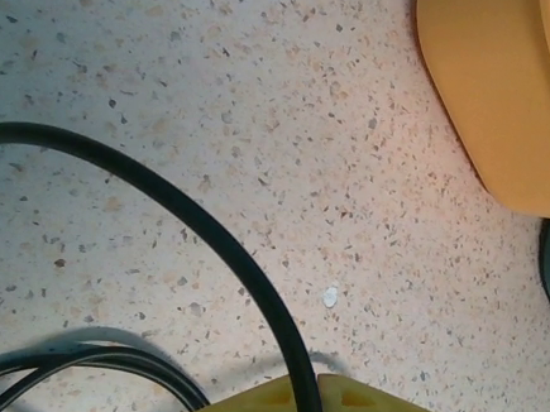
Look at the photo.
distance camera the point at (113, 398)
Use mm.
141 mm

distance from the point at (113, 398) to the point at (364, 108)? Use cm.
13.6 cm

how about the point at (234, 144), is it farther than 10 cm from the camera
yes

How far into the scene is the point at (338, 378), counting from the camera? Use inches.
3.4 in

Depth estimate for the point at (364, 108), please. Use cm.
19.5 cm

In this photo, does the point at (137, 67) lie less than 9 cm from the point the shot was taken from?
no

